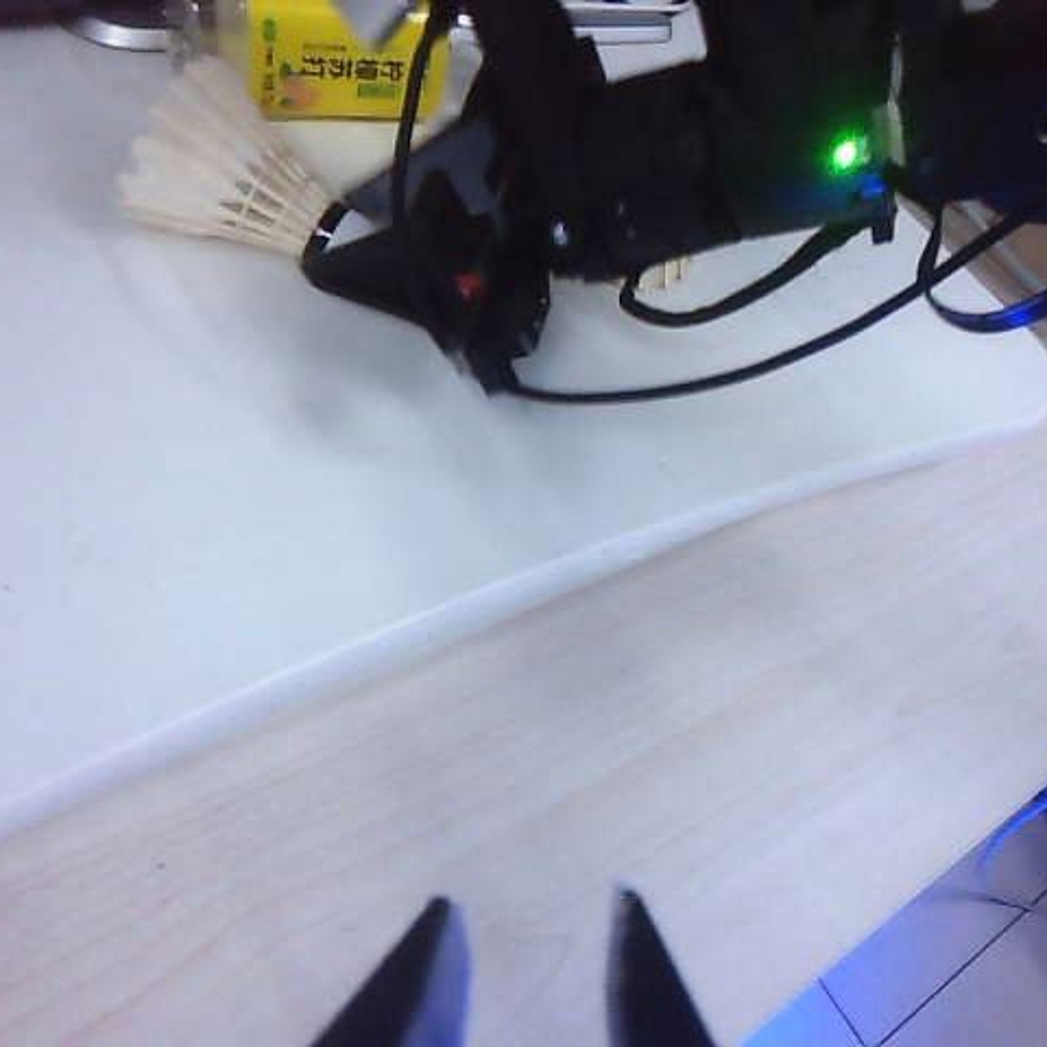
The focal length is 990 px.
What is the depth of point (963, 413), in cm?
46.3
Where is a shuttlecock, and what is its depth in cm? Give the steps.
Location: (214, 173)
Endpoints: (153, 123), (315, 230)
Size in the image = √((315 - 153)² + (230 - 123)²) = 194 px
Real size ≈ 7.0 cm
Distance = focal length × real size / size in the image = 990 × 7.0 / 194 = 35.7 cm
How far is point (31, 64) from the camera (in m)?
0.400
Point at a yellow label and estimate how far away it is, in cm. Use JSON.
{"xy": [306, 70], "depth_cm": 40.7}
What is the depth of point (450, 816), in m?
0.334
